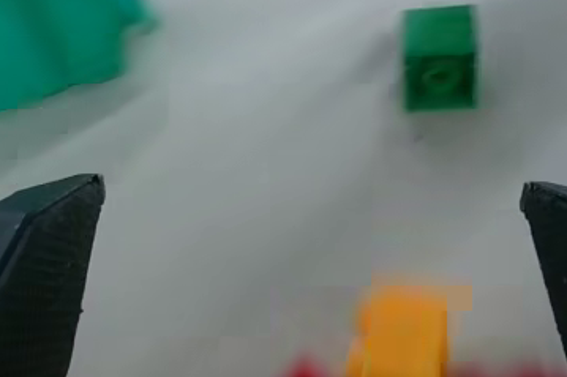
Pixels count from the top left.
how wide the green block seen at 439,44 is? Report lengths in m. 0.03 m
So how long's the green block seen at 439,44? Report lengths in m. 0.05 m
What depth would a depth sensor at the camera report for the green block seen at 439,44? Report lengths in m. 0.27 m
